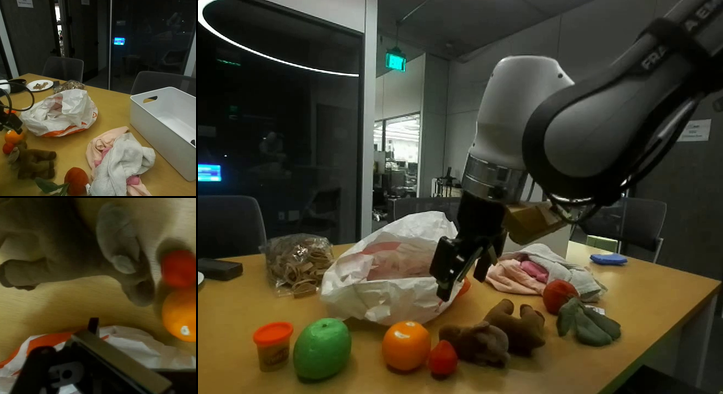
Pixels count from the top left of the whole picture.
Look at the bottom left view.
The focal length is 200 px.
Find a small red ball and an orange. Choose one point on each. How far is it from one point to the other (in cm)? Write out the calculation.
Small red ball: at (181, 269), depth ≈ 21.9 cm
Orange: at (190, 313), depth ≈ 23.5 cm
Gap in the image plane ≈ 5.3 cm
Depth gap = 23.5 - 21.9 = 1.6 cm
Total distance = √(gap in the image plane² + depth gap²) = √(5.3² + 1.6²) = 5.5 cm
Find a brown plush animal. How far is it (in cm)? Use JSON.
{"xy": [63, 252], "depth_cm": 20.2}
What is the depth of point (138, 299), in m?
0.233
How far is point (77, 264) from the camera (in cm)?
21.0
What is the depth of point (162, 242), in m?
0.245
